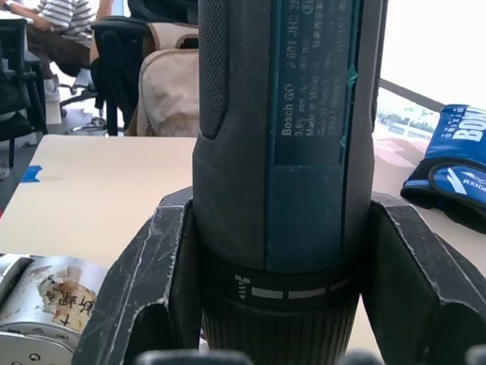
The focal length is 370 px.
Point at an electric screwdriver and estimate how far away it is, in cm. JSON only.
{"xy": [292, 11], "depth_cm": 5.8}
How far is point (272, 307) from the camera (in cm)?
7.3
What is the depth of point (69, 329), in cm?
18.4
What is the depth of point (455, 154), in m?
0.543
